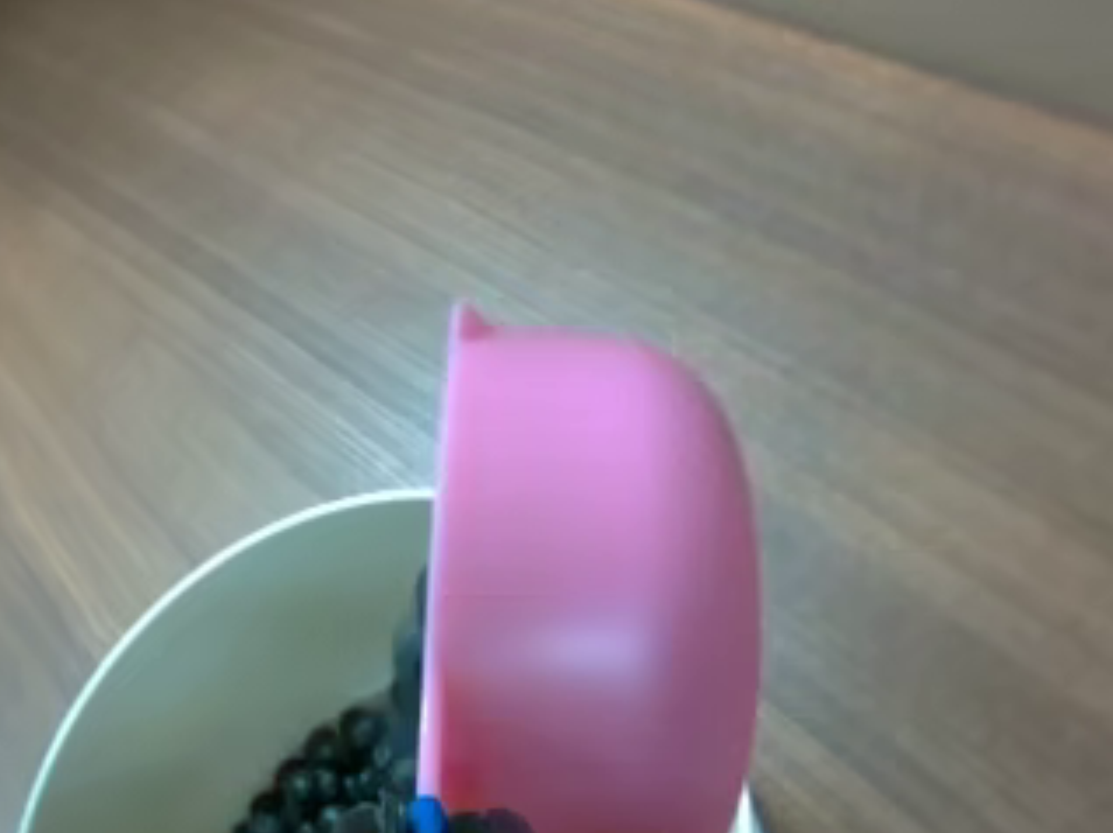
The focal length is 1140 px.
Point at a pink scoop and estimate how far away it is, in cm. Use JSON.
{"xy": [593, 610], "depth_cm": 11.9}
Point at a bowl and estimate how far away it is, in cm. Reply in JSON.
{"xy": [257, 649], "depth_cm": 30.3}
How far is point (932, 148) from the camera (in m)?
0.411
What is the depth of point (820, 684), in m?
0.320
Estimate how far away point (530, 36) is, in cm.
53.6
